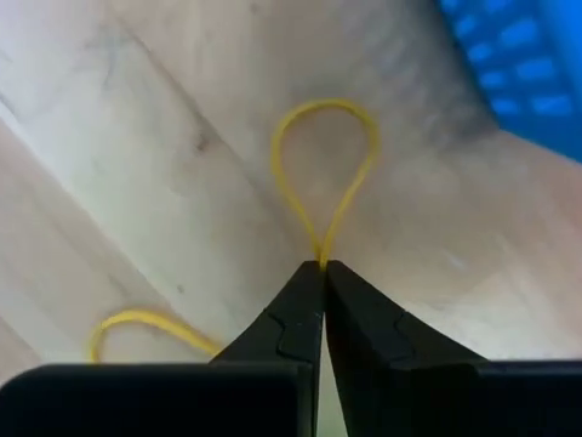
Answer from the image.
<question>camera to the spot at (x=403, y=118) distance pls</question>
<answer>11.1 cm.</answer>
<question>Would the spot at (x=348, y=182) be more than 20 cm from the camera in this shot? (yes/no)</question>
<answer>No.</answer>
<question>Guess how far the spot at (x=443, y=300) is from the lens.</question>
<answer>12.0 cm.</answer>
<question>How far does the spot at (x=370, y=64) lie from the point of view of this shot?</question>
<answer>10.9 cm.</answer>
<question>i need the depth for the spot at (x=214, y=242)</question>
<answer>11.9 cm.</answer>
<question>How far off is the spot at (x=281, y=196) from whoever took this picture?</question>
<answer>11.6 cm.</answer>
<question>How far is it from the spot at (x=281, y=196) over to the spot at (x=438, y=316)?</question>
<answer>6.0 cm.</answer>
